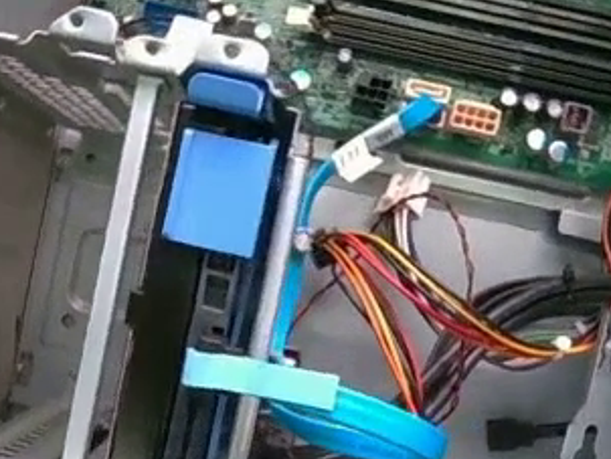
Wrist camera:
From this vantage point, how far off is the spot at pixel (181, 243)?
18.9 centimetres
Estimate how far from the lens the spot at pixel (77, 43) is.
19.2 centimetres
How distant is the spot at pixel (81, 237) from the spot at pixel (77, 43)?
16.0 centimetres
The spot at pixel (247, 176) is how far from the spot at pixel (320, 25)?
15.3 centimetres
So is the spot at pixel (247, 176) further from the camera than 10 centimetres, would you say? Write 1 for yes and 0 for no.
1
